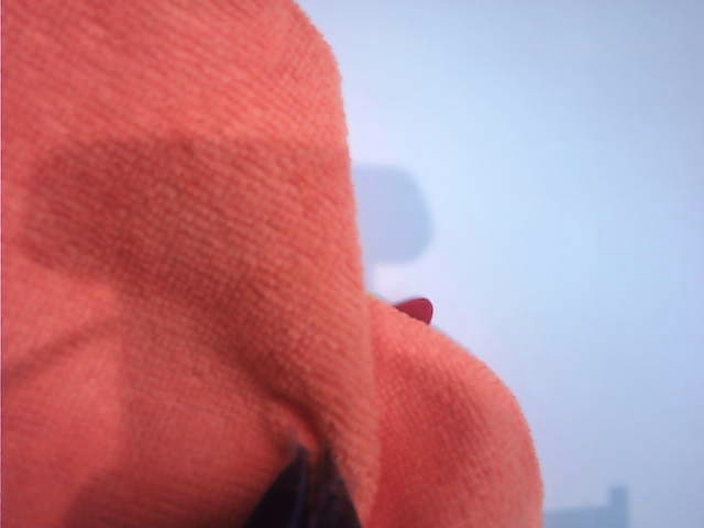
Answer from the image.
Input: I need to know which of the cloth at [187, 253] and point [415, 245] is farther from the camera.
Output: point [415, 245]
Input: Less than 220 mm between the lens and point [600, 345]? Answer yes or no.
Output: Yes
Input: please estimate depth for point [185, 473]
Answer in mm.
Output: 97
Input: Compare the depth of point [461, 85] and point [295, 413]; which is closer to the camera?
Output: point [295, 413]
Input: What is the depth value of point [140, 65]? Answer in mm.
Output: 83
